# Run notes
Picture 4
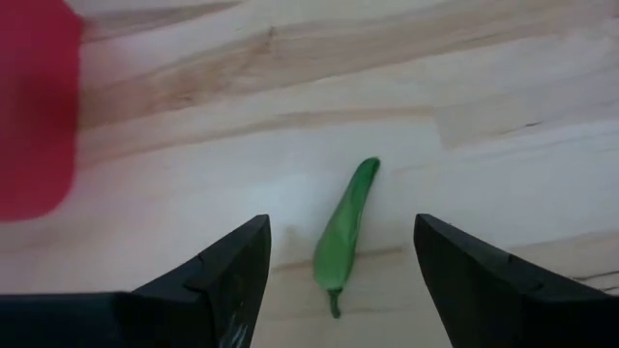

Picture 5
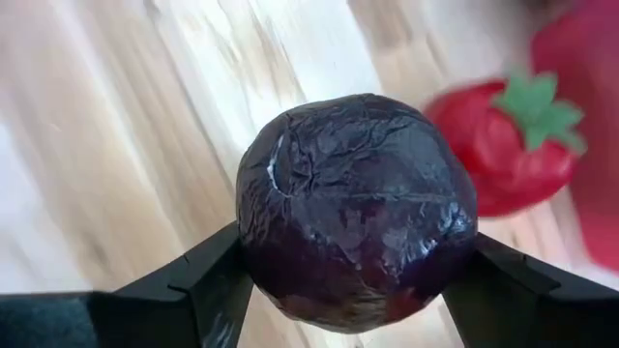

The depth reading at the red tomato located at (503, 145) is 12.1 centimetres.
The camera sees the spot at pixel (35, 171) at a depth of 13.8 centimetres.
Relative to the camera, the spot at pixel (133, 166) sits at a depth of 14.7 centimetres.
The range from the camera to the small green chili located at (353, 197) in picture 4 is 12.3 centimetres.
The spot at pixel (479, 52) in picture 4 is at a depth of 13.8 centimetres.
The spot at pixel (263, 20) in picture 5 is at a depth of 16.1 centimetres.
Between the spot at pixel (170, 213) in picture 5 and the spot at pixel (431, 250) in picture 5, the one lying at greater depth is the spot at pixel (170, 213) in picture 5.
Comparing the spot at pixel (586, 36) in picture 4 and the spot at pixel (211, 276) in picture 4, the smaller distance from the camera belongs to the spot at pixel (211, 276) in picture 4.
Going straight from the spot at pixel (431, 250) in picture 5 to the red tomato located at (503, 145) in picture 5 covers 7.9 centimetres.
